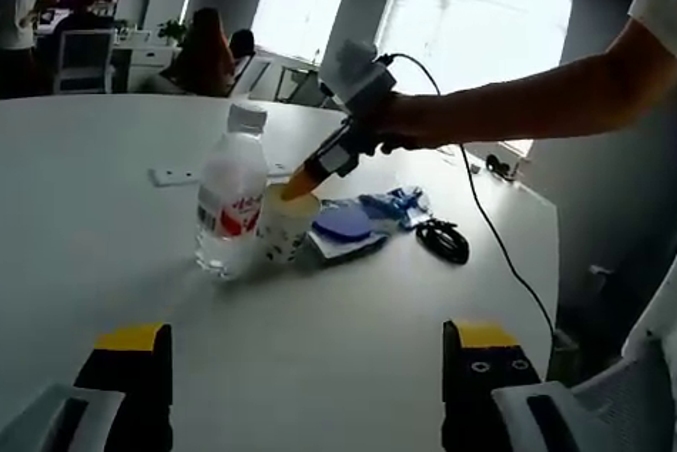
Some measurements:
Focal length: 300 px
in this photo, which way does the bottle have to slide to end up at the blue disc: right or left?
right
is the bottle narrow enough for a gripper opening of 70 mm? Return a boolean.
true
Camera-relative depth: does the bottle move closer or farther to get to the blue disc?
farther
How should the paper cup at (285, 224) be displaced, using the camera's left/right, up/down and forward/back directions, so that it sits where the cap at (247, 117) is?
left by 27 mm, up by 94 mm and back by 74 mm
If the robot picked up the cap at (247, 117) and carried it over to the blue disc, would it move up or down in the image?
down
